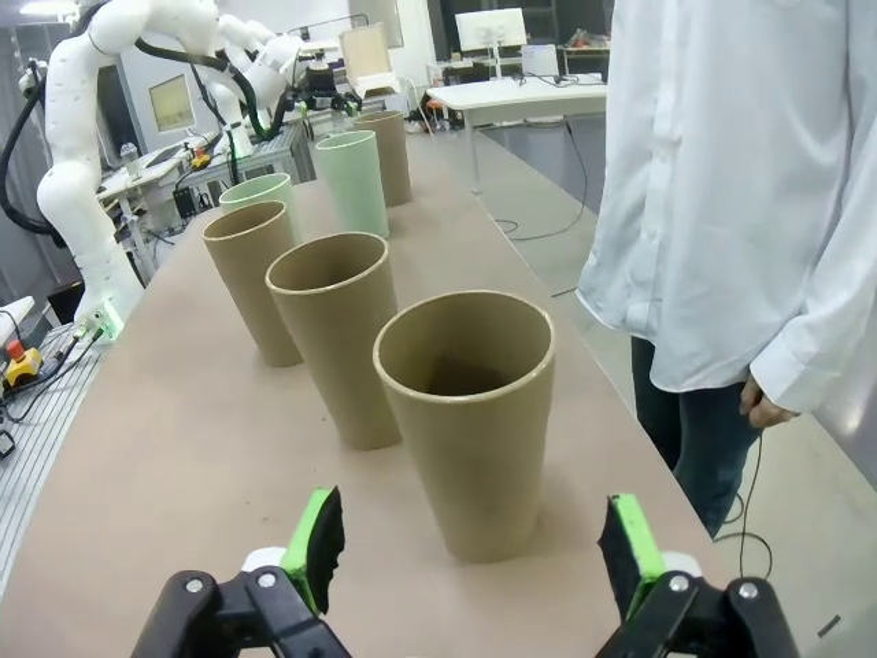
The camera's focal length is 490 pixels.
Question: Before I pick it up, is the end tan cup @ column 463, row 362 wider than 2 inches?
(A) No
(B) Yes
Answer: B

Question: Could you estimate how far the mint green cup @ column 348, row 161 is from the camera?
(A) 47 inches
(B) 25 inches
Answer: B

